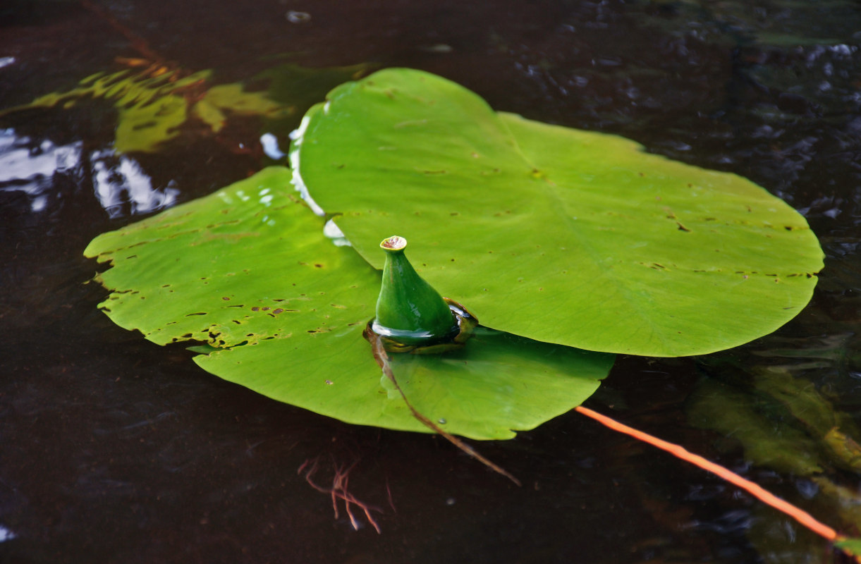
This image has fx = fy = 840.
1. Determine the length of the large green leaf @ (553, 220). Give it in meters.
Approximately 0.259 m.
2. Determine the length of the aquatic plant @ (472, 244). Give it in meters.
Approximately 0.340 m.
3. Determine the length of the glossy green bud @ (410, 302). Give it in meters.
Approximately 0.044 m.
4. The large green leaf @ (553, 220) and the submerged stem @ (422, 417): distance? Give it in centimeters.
Approximately 13.6 cm.
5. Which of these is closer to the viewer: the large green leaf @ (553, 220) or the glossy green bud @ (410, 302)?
The glossy green bud.
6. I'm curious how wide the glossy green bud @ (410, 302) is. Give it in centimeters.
Approximately 2.9 cm.
